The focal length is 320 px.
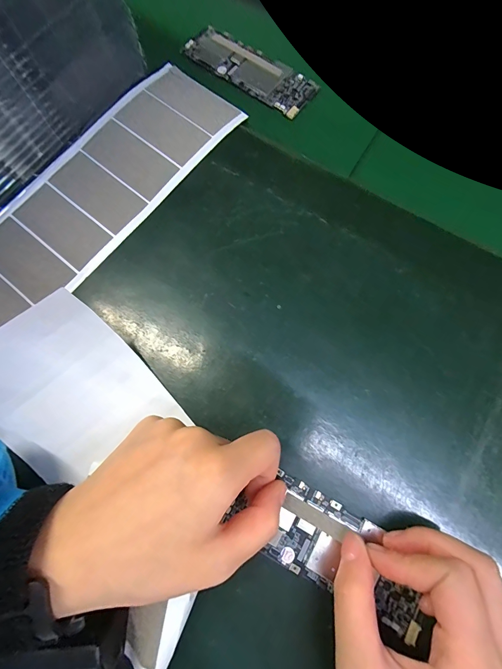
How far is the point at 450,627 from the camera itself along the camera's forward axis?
0.446 feet

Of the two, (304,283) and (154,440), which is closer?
(154,440)

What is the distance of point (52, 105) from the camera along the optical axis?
0.227 m

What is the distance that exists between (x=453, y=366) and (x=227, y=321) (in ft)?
0.506

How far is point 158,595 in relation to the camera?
0.139 meters

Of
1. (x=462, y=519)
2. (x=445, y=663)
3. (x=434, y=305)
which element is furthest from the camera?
(x=434, y=305)

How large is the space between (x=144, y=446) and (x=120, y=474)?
15 mm

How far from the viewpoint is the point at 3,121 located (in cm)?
20.7

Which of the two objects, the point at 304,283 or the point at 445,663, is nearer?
the point at 445,663

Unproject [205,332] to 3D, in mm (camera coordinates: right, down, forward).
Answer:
(-31, -1, 221)

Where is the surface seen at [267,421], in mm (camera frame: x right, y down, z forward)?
(10, 56, 207)

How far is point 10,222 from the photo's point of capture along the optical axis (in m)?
0.247

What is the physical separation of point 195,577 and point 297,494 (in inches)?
2.94

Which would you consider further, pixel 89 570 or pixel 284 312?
pixel 284 312

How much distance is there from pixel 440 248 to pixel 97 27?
0.289 m

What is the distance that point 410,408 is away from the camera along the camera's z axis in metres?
0.210

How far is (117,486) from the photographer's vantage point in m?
0.148

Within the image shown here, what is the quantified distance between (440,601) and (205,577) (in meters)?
0.104

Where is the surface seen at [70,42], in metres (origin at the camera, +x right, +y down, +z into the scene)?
(-0.121, -0.196, 0.217)

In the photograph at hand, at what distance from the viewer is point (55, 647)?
0.149 meters

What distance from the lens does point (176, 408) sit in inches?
8.21

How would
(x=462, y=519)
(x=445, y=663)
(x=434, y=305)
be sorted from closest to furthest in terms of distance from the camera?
1. (x=445, y=663)
2. (x=462, y=519)
3. (x=434, y=305)

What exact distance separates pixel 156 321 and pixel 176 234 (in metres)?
0.069
